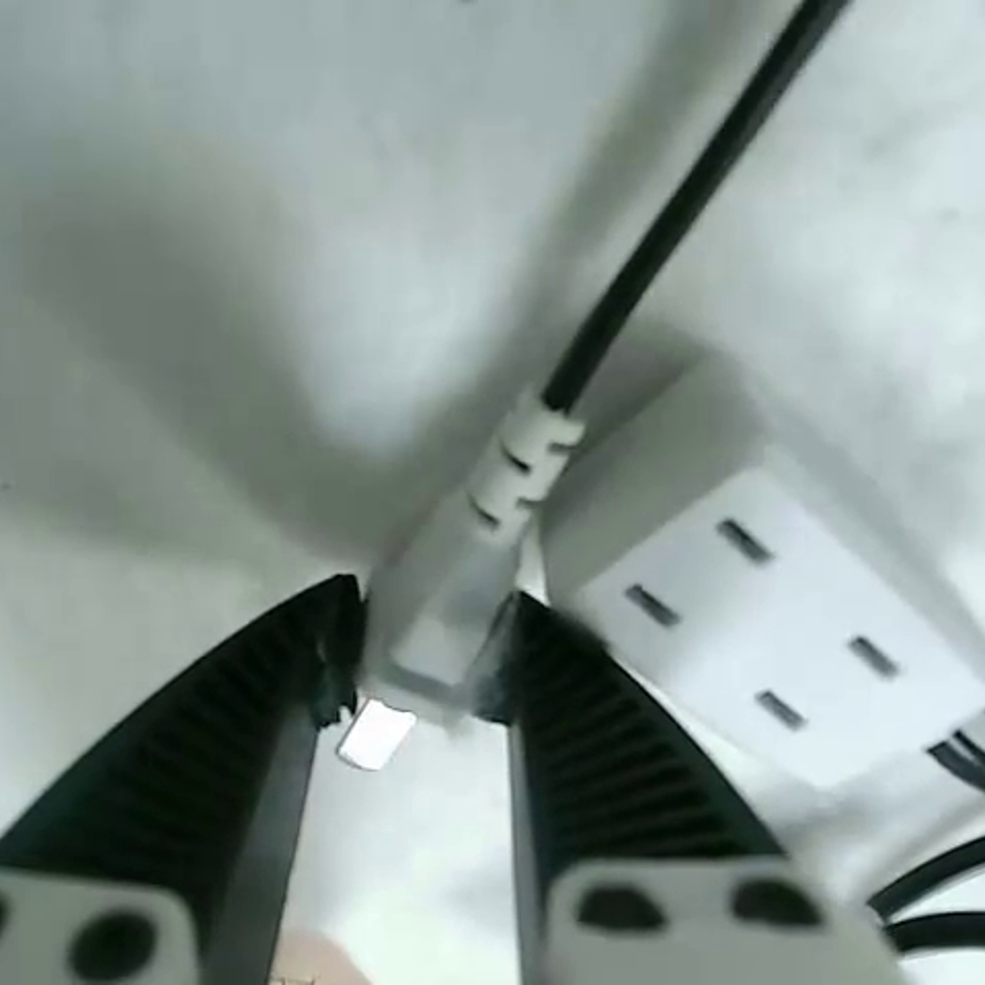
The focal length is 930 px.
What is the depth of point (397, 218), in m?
0.100
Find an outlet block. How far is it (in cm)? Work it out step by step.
Location: (782, 639)
Opposite edges: (600, 446), (943, 740)
Apparent span = √((943 − 600)² + (740 − 446)²) = 452 px
True span ≈ 5.2 cm
Depth = focal length × true span ÷ apparent span = 930 × 5.2 ÷ 452 = 10.7 cm
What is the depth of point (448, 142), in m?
0.095
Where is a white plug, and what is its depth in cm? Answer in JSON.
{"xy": [464, 561], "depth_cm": 11.0}
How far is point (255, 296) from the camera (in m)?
0.105
